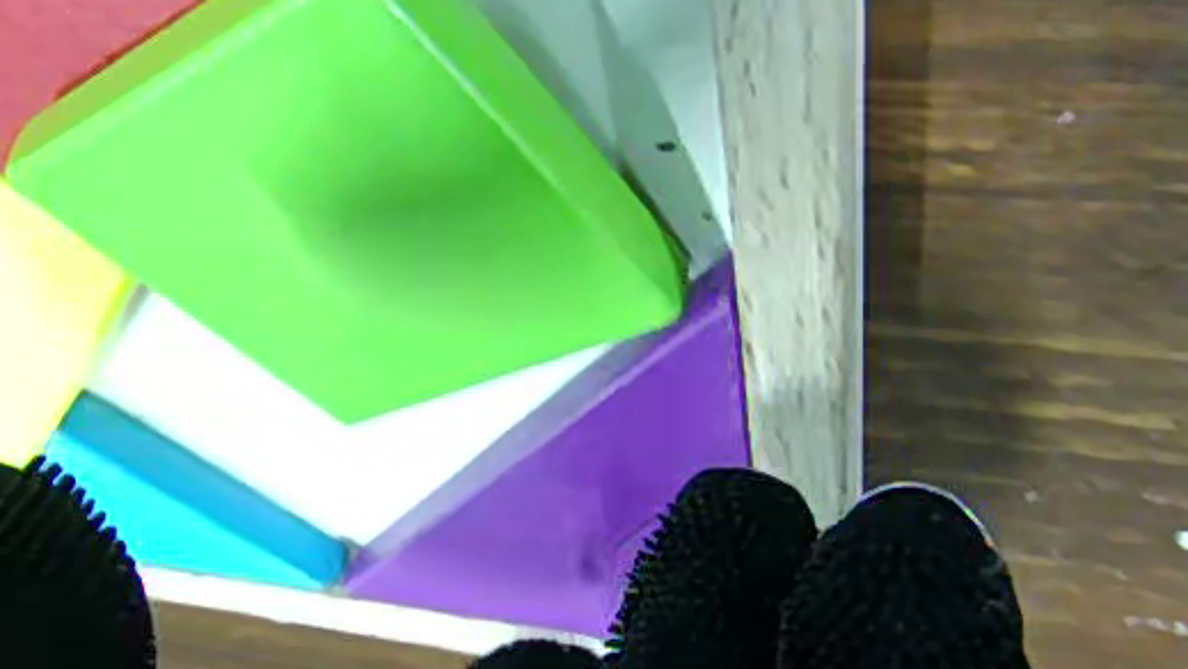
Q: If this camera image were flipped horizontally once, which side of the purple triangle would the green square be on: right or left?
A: right
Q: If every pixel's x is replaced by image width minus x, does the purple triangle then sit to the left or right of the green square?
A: left
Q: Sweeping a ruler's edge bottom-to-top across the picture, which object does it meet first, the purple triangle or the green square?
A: the purple triangle
